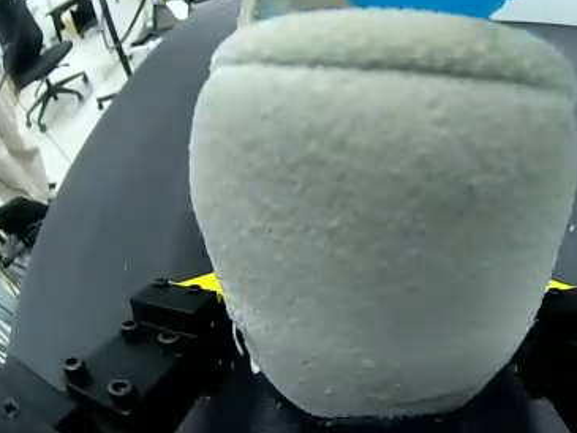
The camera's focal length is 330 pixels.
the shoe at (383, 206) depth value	4.3 cm
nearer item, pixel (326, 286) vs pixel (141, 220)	pixel (326, 286)
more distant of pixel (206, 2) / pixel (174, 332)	pixel (206, 2)
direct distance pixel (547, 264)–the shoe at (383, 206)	3.5 cm
